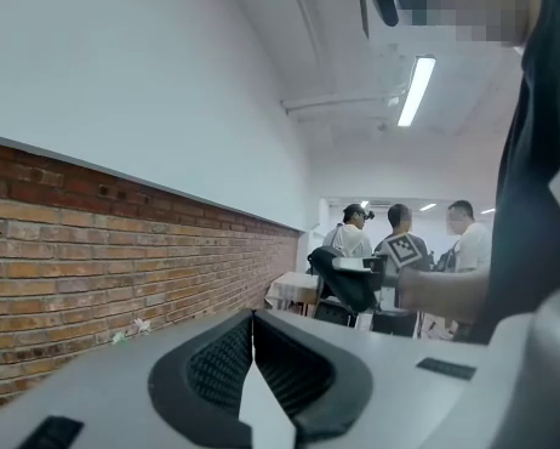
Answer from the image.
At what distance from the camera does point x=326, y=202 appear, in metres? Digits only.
4.309
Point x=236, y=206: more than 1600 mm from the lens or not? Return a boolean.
False
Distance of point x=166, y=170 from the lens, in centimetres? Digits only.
62.1
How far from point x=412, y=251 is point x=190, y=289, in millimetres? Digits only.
1042
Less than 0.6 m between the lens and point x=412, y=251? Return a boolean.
True
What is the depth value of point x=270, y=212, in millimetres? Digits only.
1741
